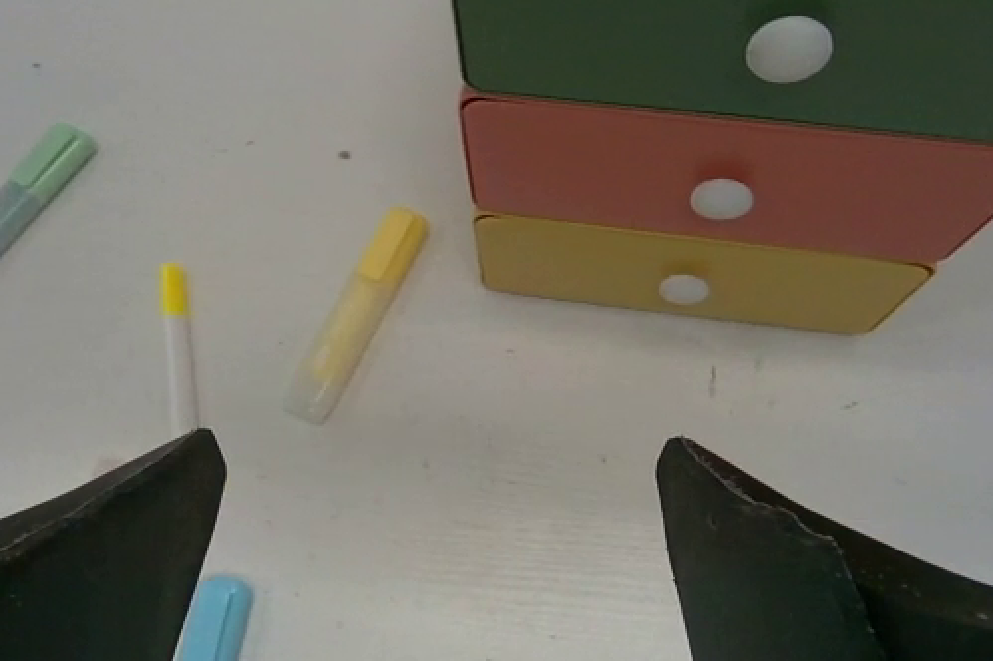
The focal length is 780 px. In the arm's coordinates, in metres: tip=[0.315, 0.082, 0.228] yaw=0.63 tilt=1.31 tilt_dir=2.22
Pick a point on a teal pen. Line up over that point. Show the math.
Teal pen: at (215, 628)
Going straight down, the gripper lands at: (496, 603)
Error right in the image ≈ -0.119 m
Error up in the image ≈ -0.012 m
Image right, in the arm's axes = (cos(yaw), sin(yaw)) = (cos(0.63), sin(0.63)) = (0.808, 0.589)
Image up, in the arm's axes = (-sin(yaw), cos(yaw)) = (-0.589, 0.808)
Move = error right * image right + error up * image up = -0.119 * (0.808, 0.589) + (-0.012) * (-0.589, 0.808) = (-0.089, -0.080) m
Goal = tip + move = (0.315, 0.082) + (-0.089, -0.080) = (0.226, 0.002) m
Distance to move = sqrt((-0.089)^2 + (-0.080)^2) = 0.120 m
Lined up already (within 0.02 m)? 0.120 >= 0.02, so no
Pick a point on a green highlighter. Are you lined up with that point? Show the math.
Green highlighter: at (64, 148)
Going straight down, the gripper lands at: (496, 603)
Error right in the image ≈ -0.234 m
Error up in the image ≈ 0.239 m
Image right, in the arm's axes = (cos(yaw), sin(yaw)) = (cos(0.63), sin(0.63)) = (0.808, 0.589)
Image up, in the arm's axes = (-sin(yaw), cos(yaw)) = (-0.589, 0.808)
Move = error right * image right + error up * image up = -0.234 * (0.808, 0.589) + 0.239 * (-0.589, 0.808) = (-0.330, 0.055) m
Goal = tip + move = (0.315, 0.082) + (-0.330, 0.055) = (-0.015, 0.137) m
Distance to move = sqrt((-0.330)^2 + 0.055^2) = 0.335 m
Lined up (within 0.02 m)? 0.335 >= 0.02, so no
